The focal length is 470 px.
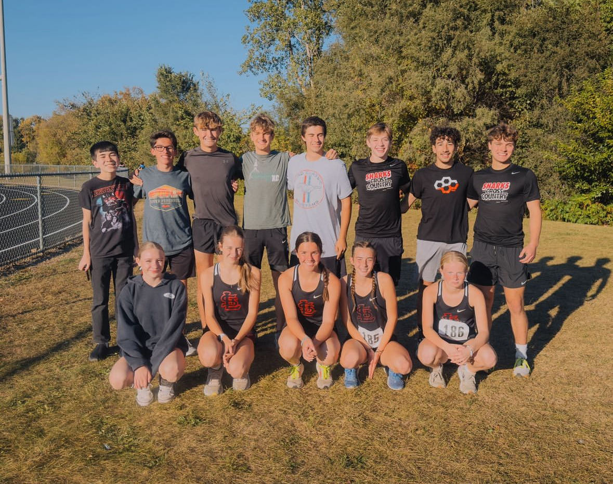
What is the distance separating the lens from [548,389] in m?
3.98

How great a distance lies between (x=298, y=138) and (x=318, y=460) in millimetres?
29703

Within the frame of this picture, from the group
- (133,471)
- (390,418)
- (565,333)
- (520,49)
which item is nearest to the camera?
(133,471)

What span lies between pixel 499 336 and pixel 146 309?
3.79m

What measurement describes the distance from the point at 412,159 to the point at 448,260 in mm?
17389

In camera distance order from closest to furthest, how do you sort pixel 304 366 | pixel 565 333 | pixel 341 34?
pixel 304 366, pixel 565 333, pixel 341 34

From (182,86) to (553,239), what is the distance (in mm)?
41150

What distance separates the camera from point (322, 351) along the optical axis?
3934mm

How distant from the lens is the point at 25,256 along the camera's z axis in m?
9.10

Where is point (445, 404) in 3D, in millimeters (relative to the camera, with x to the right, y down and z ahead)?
(1097, 1277, 3701)

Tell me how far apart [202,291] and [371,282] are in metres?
1.48

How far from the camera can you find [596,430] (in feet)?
10.9

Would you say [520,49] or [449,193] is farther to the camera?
[520,49]

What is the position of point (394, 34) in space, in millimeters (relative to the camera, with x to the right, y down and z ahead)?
(4012, -9495, 21469)

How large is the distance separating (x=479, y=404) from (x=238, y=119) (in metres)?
32.3

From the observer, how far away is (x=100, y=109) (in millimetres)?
44594

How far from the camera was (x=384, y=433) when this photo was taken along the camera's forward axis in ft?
10.8

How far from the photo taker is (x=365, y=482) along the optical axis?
2.76 metres

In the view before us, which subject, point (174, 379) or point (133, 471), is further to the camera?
point (174, 379)

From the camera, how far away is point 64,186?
29047 mm

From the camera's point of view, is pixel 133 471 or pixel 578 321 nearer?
pixel 133 471

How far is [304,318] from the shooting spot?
420 cm

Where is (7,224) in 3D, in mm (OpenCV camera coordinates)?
(-9000, -517, 14156)
